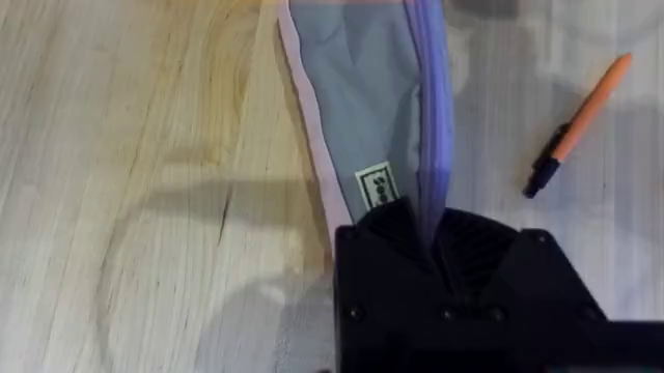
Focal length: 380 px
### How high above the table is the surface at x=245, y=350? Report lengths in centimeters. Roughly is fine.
0

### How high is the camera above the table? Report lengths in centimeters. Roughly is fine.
26

